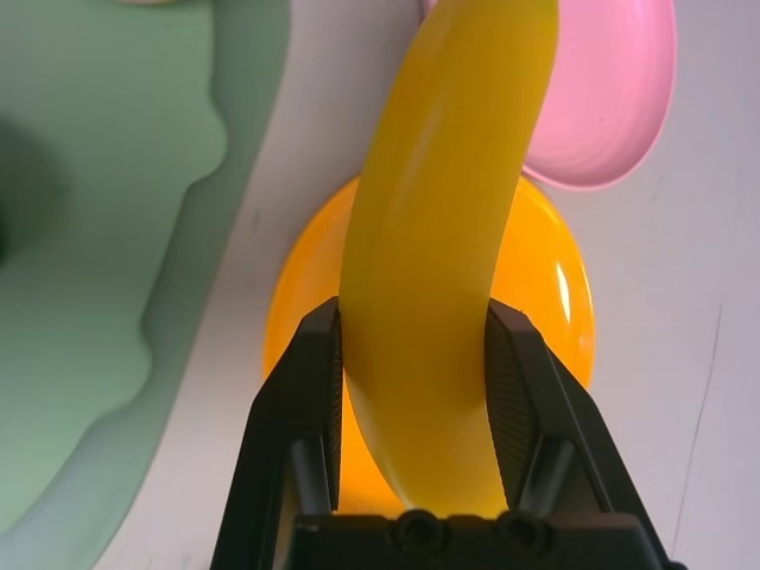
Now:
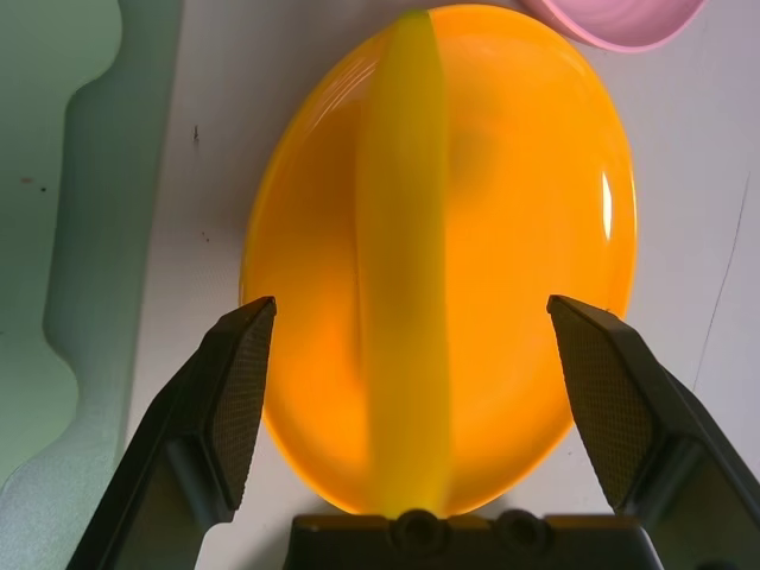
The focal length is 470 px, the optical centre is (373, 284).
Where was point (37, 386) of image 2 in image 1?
[125, 363]
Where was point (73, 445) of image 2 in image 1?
[135, 412]
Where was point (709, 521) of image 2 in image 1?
on the gripper
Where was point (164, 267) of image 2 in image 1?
[221, 298]
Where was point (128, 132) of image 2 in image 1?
[216, 210]
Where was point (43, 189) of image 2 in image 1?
[160, 237]
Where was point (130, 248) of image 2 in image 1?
[202, 282]
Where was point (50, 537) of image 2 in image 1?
[104, 480]
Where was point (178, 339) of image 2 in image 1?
[220, 349]
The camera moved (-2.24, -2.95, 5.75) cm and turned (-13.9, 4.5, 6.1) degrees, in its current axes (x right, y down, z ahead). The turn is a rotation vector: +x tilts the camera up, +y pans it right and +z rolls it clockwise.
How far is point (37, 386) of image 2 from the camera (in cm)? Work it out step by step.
In image 1: (125, 363)
Lens distortion: small
Without the rotation = (125, 363) rotated by (13.9, -4.5, -6.1) degrees = (85, 278)
Disparity in y = 278 − 386 = -108 px
Pixels from centre = 278 − 284 = -6 px
Depth = (focal length × move down − pixels from centre × move ahead) / disparity = (470 × (-2.95) − (-6) × 5.75) / (-108) = (-1386.5 − (-34.5)) / (-108) = -1352 / (-108) = 12.5 cm
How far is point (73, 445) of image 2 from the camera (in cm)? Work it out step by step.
In image 1: (135, 412)
Lens distortion: small
Without the rotation = (135, 412) rotated by (13.9, -4.5, -6.1) degrees = (107, 324)
Disparity in y = 324 − 445 = -121 px
Pixels from centre = 324 − 284 = 40 px
Depth = (focal length × move down − pixels from centre × move ahead) / disparity = (470 × (-2.95) − 40 × 5.75) / (-121) = (-1386.5 − 230) / (-121) = -1616.5 / (-121) = 13.4 cm
